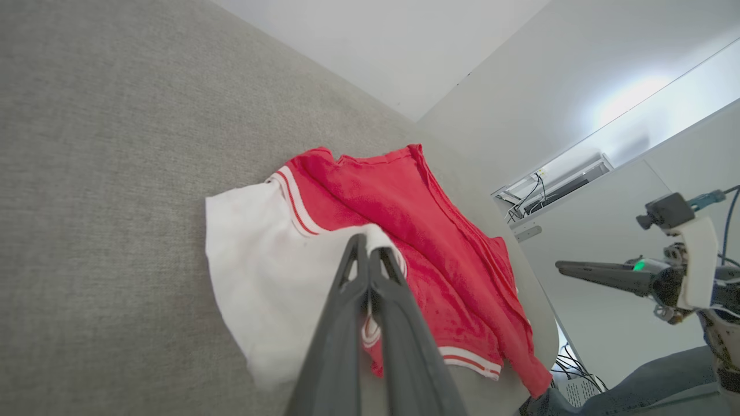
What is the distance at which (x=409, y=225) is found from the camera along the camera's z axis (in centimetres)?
26.0

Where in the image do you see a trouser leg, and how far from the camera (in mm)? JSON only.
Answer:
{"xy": [636, 384], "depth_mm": 531}

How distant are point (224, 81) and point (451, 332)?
0.292 m

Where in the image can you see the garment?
(405, 196)

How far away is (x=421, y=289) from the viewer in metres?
0.257

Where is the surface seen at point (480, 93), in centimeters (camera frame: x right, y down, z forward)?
(32.7, -31.6, 83.1)

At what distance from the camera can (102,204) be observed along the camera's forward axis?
0.433 ft

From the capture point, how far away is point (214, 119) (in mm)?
197

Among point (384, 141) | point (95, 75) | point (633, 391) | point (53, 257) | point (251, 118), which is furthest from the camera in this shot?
point (633, 391)

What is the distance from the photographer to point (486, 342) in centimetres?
29.0

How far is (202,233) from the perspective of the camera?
0.511 ft

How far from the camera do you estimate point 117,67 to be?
172 mm

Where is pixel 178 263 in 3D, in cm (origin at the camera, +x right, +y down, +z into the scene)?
(-9.6, 3.2, 14.2)

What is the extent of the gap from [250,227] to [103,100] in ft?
0.360

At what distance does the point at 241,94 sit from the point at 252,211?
4.31 inches

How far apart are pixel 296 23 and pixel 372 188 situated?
376 millimetres

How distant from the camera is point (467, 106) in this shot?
856mm

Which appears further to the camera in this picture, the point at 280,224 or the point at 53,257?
the point at 280,224

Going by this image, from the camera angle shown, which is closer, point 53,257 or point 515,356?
point 53,257
